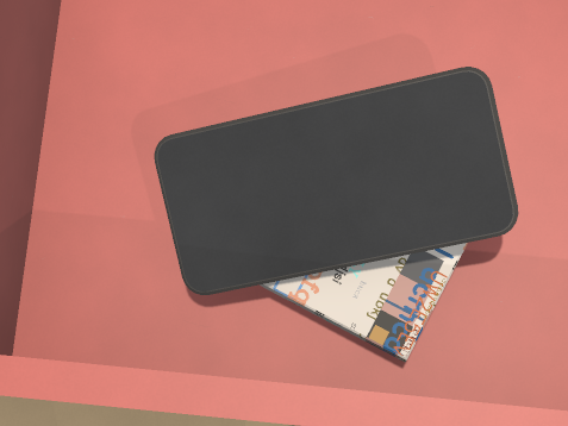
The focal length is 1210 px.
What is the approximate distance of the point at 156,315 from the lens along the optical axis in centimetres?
54.3

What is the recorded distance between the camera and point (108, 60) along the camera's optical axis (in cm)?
56.4

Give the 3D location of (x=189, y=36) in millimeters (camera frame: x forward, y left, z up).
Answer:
(563, 43, 82)

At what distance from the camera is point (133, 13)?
22.31 inches

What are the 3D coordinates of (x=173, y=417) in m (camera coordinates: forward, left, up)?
(0.538, 0.049, -0.090)

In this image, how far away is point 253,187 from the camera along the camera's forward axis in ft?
1.65

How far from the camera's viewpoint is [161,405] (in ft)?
1.21

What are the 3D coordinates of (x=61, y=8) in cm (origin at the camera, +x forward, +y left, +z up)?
(57.0, 10.4, 9.5)

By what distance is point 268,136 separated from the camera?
50.0 cm

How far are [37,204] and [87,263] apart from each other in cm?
3.6

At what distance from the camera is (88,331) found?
0.54 metres

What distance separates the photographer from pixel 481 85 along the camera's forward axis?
1.574ft

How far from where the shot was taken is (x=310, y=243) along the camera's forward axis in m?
0.50
